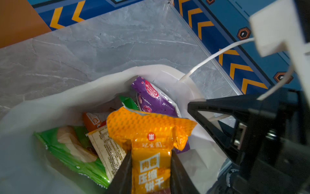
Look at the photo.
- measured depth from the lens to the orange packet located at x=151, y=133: 83 mm
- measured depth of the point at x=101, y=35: 446 mm
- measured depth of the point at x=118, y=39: 453 mm
